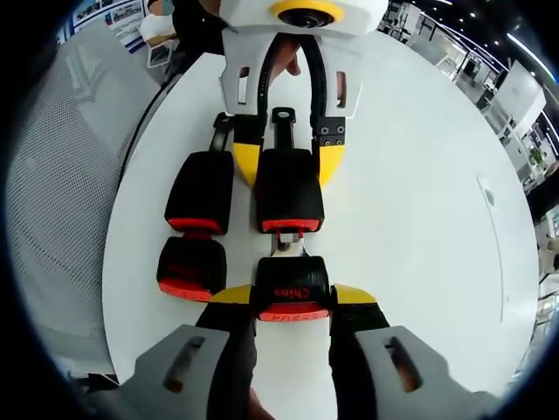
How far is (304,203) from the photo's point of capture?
132mm

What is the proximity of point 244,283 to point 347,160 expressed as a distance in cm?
15.8

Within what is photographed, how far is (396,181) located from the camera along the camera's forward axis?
0.184 meters

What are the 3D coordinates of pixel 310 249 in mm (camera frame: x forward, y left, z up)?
(147, -20, -32)

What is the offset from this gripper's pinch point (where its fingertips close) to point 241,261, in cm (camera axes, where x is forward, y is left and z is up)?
(1.3, 3.9, 2.2)

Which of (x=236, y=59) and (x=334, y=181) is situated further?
(x=334, y=181)

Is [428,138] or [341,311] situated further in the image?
[428,138]

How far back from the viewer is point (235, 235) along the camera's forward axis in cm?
14.7

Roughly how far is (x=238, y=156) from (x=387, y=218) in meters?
0.148

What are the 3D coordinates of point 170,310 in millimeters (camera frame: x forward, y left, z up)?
(115, 95, -83)

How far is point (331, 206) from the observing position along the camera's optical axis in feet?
0.540

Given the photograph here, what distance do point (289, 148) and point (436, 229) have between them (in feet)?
0.619

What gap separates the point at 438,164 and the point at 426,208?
0.103 meters

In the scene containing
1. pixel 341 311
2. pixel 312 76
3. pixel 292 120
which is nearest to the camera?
pixel 341 311

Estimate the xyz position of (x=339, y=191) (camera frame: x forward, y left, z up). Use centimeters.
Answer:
(17.2, -5.1, 1.8)

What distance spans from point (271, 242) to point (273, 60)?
135 mm

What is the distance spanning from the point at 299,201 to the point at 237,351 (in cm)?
10.2

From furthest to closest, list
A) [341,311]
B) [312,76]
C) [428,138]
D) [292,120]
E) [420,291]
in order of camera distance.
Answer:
[428,138] → [292,120] → [420,291] → [312,76] → [341,311]

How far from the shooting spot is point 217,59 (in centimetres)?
30.3

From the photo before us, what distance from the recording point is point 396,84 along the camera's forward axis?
11.81 inches

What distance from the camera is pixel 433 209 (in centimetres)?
17.4

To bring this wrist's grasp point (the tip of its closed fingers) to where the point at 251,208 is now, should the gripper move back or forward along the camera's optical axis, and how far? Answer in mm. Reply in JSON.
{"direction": "forward", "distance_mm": 32}

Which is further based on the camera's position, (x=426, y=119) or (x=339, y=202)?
(x=426, y=119)

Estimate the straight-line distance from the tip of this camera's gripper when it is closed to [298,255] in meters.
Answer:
0.030

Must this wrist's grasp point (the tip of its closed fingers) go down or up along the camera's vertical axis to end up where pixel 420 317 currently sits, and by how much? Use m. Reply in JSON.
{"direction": "down", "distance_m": 0.043}

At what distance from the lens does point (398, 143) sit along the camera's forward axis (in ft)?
0.700

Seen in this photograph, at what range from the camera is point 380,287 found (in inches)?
5.33
